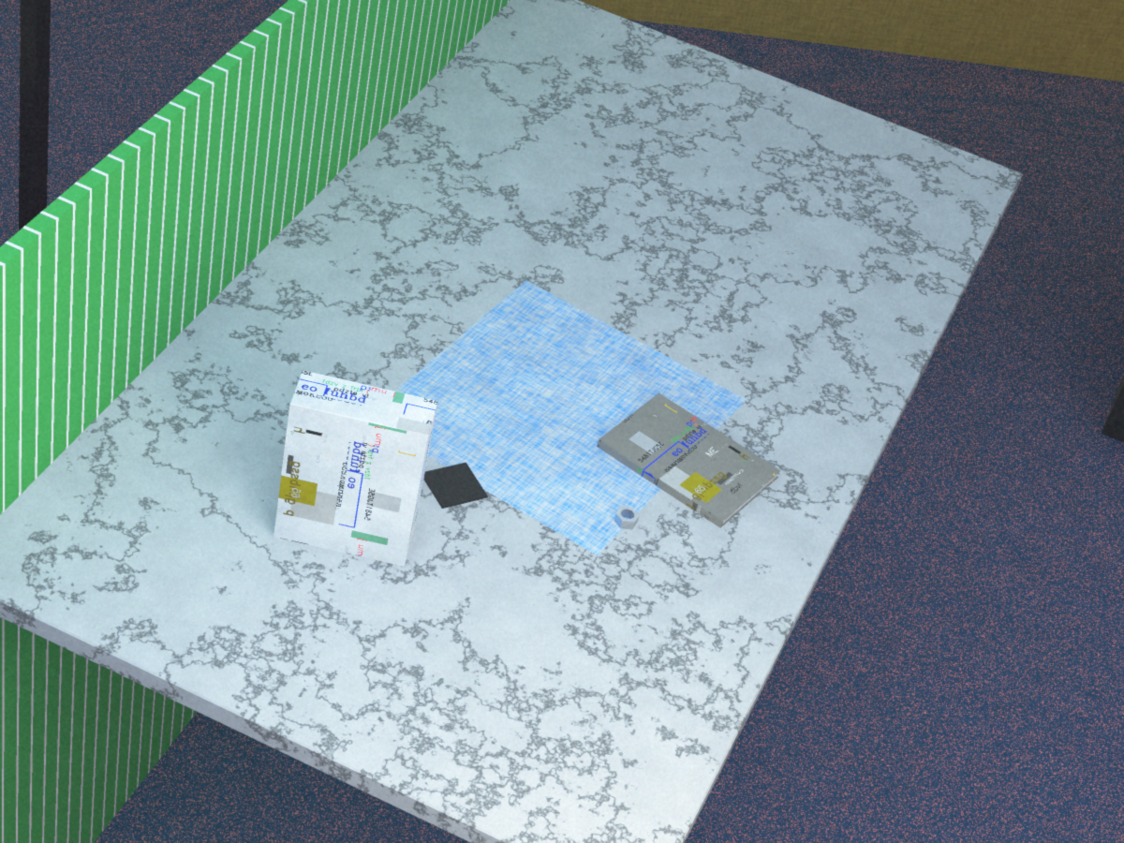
1. From the camera, how far is the book at column 688, row 459? No need to be exact.
2.7 metres
2. Looking at this photo, what's the depth of the tile at column 454, row 485? No need to be exact.
2.6 metres
3. Can you tell if the nut at column 628, row 514 is more than 1.2 metres away from the camera?
yes
4. I'd like the distance from the camera to the box at column 353, row 467. No need to be exact.
2.4 metres
5. Depth estimate for the spot at pixel column 287, row 500, please. No need to be exact.
2.5 metres
6. From the camera, how far is the spot at pixel column 84, row 407? No need to be exact.
2.6 metres
7. Give the depth of the spot at pixel column 684, row 432 relative to the camera. No need to be exact.
2.8 metres
